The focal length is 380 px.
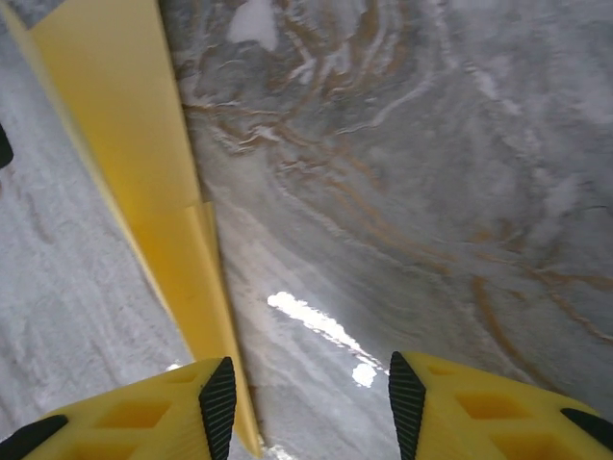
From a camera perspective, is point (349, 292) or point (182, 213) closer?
point (349, 292)

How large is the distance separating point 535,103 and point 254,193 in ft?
0.278

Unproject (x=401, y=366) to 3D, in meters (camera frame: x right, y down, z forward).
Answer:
(0.021, 0.030, 0.083)

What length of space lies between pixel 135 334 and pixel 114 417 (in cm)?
11.2

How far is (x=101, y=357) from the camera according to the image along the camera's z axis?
0.610 ft

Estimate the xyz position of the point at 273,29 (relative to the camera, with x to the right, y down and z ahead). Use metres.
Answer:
(-0.011, -0.065, 0.121)

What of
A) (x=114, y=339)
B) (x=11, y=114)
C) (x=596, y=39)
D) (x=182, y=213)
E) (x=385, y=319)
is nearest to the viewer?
(x=596, y=39)

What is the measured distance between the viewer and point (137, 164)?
0.159 m

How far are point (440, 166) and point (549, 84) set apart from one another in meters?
0.029

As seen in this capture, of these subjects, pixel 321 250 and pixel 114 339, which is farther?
pixel 114 339

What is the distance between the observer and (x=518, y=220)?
0.089 m

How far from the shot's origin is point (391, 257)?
0.106 m

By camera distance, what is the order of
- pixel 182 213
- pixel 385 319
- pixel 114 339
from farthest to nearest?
1. pixel 114 339
2. pixel 182 213
3. pixel 385 319

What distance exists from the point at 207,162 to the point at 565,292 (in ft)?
0.385

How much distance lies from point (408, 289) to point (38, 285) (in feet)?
0.701

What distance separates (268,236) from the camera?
5.02 inches

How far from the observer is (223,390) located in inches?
3.42

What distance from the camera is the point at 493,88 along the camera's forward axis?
0.295ft

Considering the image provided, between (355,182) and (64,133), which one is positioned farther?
(64,133)

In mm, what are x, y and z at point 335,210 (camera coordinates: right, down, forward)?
(9, -6, 114)

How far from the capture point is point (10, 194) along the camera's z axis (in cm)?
22.3

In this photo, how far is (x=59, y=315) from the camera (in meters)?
0.204

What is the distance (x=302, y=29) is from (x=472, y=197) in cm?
7.2
